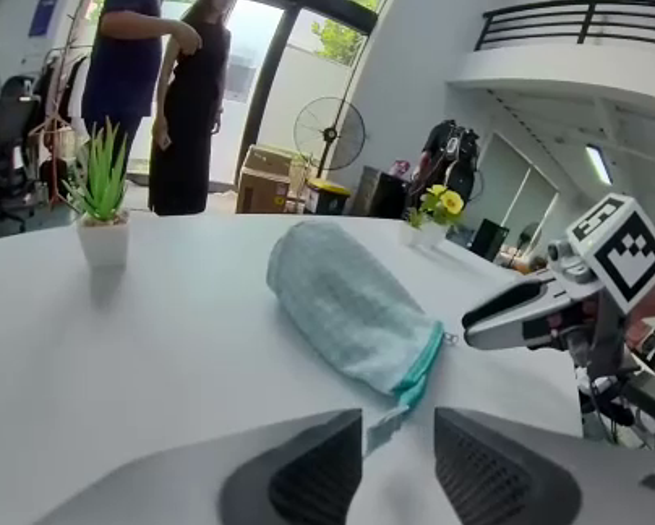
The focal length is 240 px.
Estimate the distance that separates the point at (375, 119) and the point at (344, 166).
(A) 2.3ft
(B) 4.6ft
A
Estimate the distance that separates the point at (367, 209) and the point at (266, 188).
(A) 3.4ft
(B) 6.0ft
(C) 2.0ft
A
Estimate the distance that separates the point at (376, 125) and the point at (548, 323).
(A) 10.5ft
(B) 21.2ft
A
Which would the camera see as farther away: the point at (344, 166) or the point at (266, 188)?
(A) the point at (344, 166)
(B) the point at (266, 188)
A
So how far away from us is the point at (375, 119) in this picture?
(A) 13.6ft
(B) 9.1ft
B
